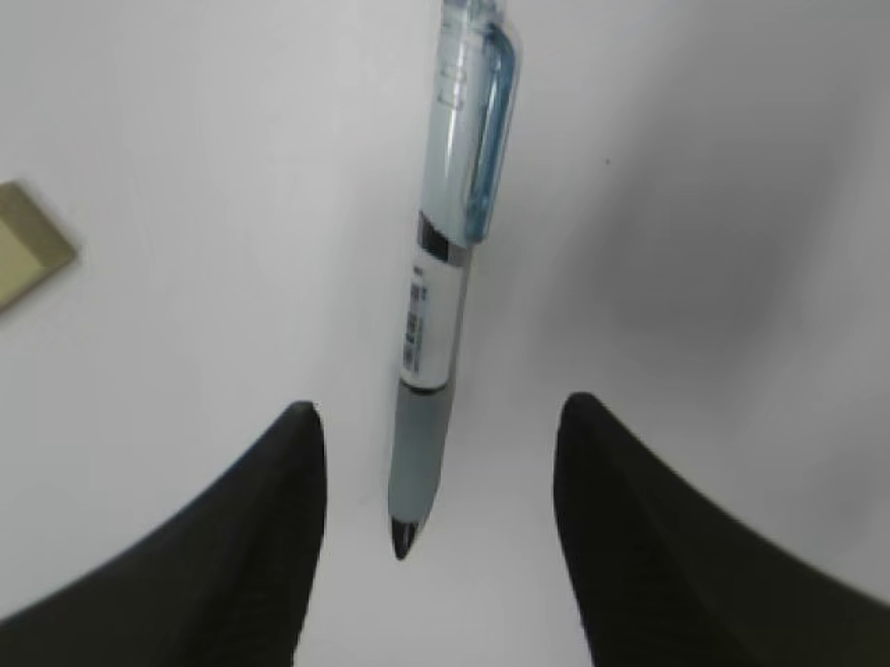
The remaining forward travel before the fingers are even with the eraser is 46 mm.
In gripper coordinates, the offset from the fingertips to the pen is 8 mm to the right, 62 mm up and 40 mm forward.
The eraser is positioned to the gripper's left.
